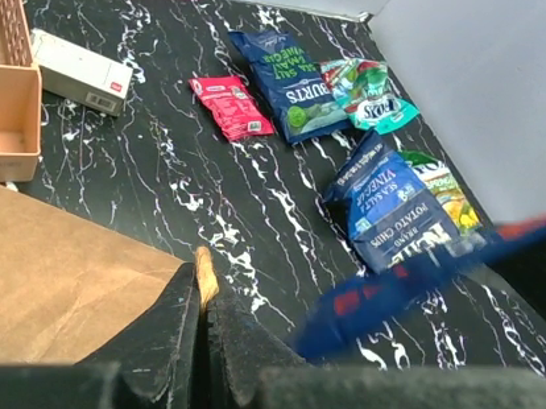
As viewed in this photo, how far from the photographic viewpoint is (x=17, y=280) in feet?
0.69

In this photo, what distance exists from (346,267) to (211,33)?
1.309 feet

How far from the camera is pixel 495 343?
701 mm

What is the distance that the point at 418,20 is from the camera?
1.01 m

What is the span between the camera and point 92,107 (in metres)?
0.57

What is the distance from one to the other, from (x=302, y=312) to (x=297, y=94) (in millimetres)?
323

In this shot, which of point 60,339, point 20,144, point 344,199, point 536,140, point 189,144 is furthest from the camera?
point 536,140

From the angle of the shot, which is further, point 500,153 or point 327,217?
point 500,153

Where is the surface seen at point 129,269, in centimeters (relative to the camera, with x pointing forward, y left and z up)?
(23.6, 6.7, -3.1)

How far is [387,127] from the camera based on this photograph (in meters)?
0.81

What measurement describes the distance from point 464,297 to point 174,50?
516mm

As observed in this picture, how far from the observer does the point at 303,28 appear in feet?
3.01

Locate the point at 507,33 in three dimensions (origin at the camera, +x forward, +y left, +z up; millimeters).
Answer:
(883, -374, 275)

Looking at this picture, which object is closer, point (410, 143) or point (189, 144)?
point (189, 144)

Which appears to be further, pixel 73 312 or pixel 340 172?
pixel 340 172

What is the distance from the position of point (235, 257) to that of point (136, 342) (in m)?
0.47

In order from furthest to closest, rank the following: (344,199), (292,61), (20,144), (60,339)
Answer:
1. (292,61)
2. (344,199)
3. (20,144)
4. (60,339)

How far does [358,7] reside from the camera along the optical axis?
104.2 cm

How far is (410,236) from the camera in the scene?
2.255ft

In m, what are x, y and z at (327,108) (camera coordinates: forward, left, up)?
(0.759, -0.076, 0.137)

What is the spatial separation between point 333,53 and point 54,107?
1.743ft

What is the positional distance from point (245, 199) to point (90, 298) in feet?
1.34

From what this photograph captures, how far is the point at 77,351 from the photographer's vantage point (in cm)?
18.9
